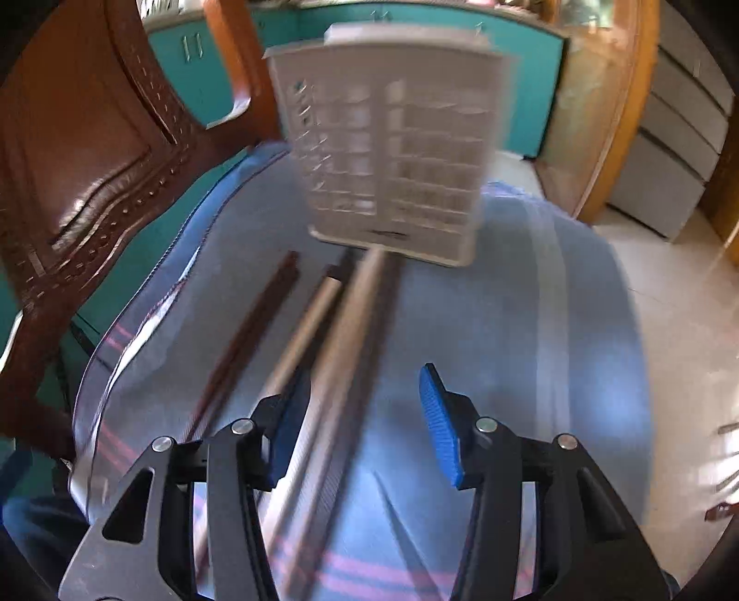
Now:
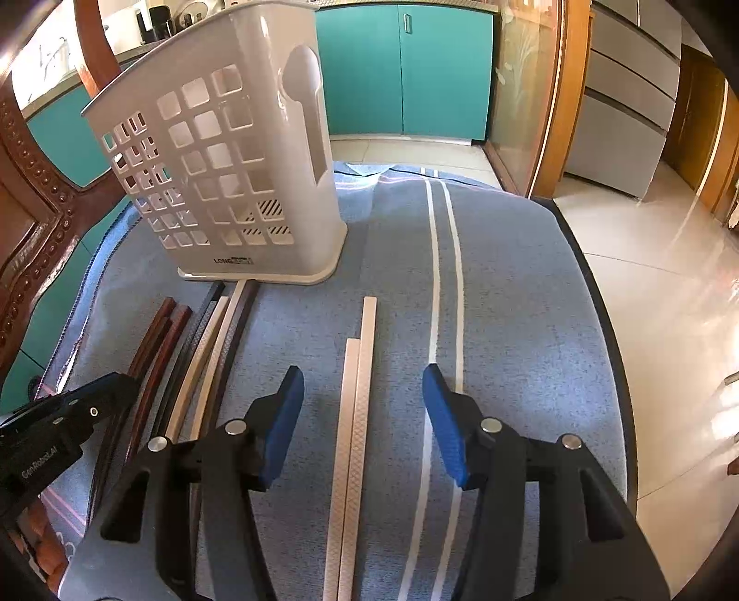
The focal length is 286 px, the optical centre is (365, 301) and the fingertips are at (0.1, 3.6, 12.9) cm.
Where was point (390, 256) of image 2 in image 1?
[514, 260]
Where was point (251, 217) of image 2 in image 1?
[433, 205]
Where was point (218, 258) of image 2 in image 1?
[374, 229]
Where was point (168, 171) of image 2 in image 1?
[369, 143]
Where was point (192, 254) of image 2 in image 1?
[343, 219]
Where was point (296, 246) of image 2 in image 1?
[460, 236]
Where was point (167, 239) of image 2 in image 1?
[321, 200]
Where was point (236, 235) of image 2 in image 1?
[407, 214]
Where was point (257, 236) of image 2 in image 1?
[428, 220]
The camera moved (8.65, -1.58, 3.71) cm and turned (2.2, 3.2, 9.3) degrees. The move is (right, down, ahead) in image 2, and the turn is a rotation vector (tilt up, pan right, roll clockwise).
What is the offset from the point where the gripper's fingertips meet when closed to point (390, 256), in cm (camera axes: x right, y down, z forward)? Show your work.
Same point in image 1: (514, 260)
Lens distortion: too large to triangulate
Depth ≈ 18.2 cm
Right of the camera = (x − centre x) × depth / focal length = (390 − 365) × 18.2 / 286 = 1.6 cm
Down from the camera = (y − centre y) × depth / focal length = (256 − 301) × 18.2 / 286 = -2.9 cm
From the fingertips = (right, down, depth) − fingertips = (1.6, -2.9, 18.2) − (0.1, 3.6, 12.9) = (1.5, -6.5, 5.3) cm
Would closing now pinch that exact spot? no
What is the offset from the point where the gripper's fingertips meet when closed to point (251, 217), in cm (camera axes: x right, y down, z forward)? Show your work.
Same point in image 1: (433, 205)
Lens distortion: too large to triangulate
Depth ≈ 14.2 cm
Right of the camera ≈ -6.2 cm
Down from the camera ≈ -4.5 cm
From the fingertips = (right, down, depth) − fingertips = (-6.2, -4.5, 14.2) − (0.1, 3.6, 12.9) = (-6.3, -8.1, 1.3) cm
Would closing now pinch that exact spot? no
